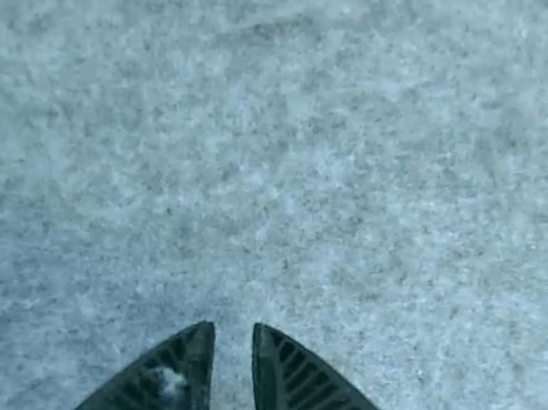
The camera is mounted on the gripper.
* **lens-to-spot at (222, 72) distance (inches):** 6.7
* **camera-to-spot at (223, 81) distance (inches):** 6.6
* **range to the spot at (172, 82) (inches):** 6.4
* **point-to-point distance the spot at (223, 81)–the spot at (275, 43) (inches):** 0.8
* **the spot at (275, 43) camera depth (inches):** 6.9
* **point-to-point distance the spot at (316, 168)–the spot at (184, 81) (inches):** 1.8
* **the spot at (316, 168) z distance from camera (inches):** 6.6
